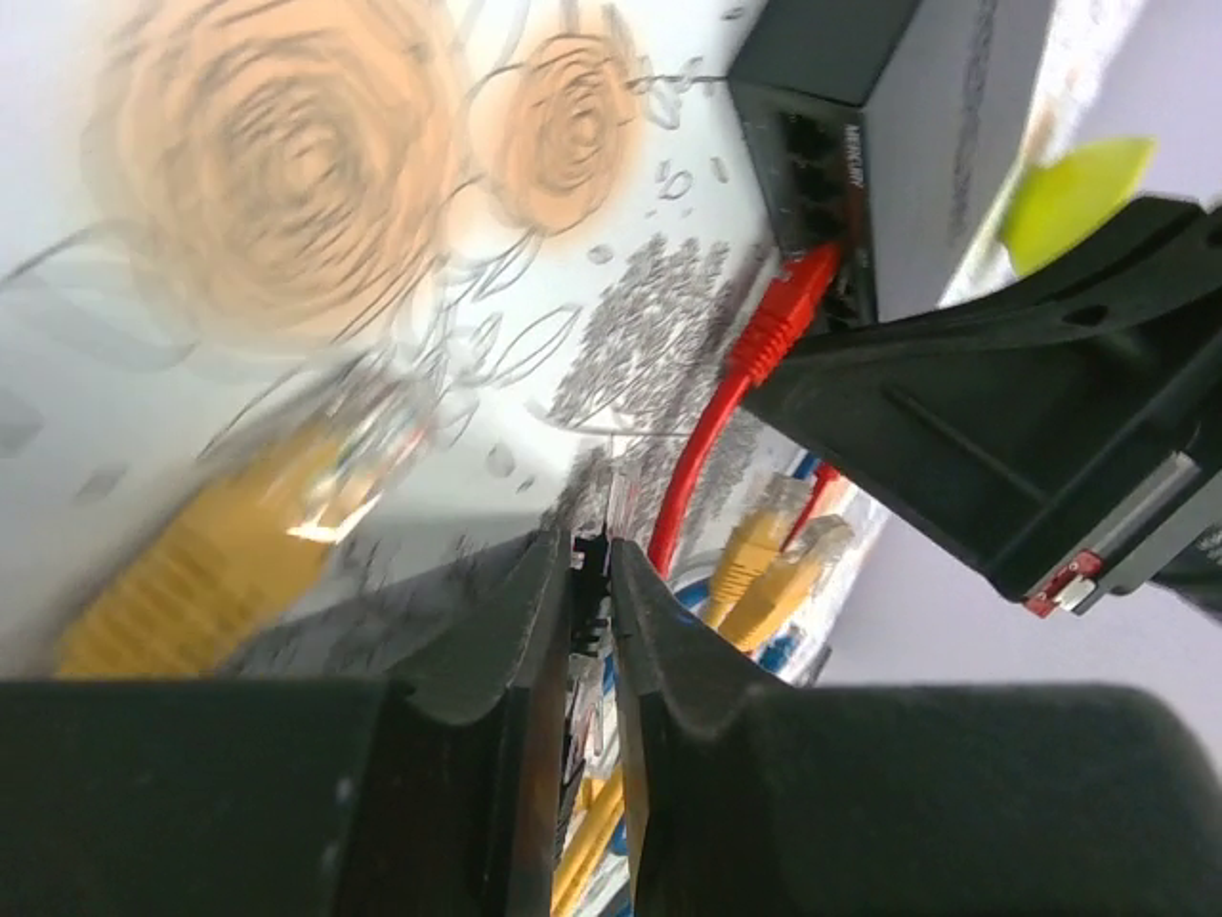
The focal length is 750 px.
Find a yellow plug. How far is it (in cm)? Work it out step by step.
Pixel: (783, 587)
Opposite edges: (771, 566), (803, 598)
Span in the image = √((803 - 771)² + (598 - 566)²) = 45 px
Actual span ≈ 1.1 cm
Distance from the camera = focal length · actual span / span in the image = 750 · 1.1 / 45 = 18.3 cm
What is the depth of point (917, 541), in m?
0.77
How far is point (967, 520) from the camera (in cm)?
19.2
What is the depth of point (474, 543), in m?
0.13
